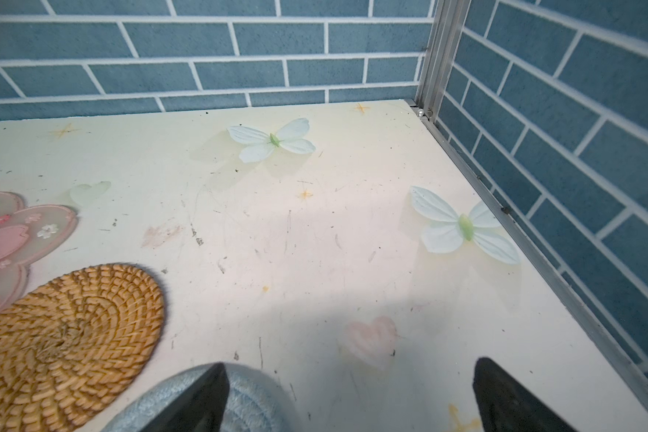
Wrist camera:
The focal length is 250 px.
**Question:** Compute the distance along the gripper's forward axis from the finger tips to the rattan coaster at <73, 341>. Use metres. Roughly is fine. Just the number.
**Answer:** 0.05

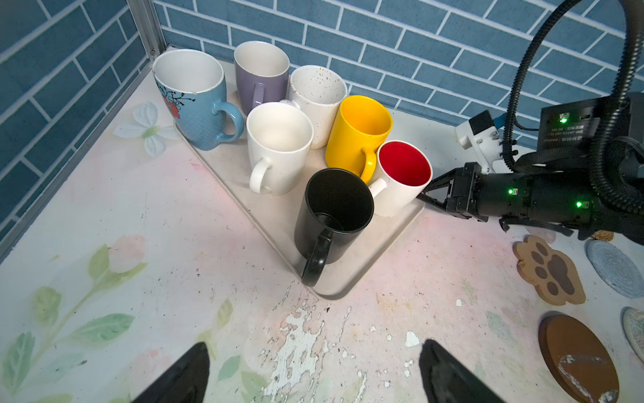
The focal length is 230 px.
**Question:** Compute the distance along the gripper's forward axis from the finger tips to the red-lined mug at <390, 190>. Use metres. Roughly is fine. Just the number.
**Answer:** 0.24

